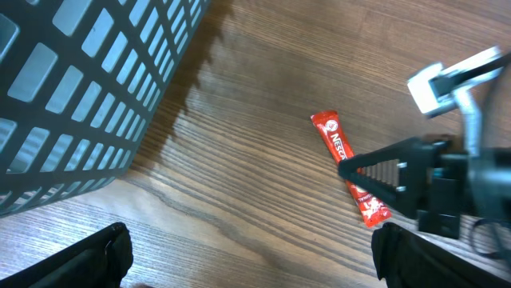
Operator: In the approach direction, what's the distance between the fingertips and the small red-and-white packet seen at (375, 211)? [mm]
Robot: about 176 mm
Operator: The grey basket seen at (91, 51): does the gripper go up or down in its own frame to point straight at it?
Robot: up
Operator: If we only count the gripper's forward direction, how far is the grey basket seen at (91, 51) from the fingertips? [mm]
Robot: about 86 mm
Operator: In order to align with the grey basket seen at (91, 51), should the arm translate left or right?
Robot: left
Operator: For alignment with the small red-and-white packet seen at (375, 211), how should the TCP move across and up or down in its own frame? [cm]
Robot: right by 14.5 cm, down by 13.9 cm
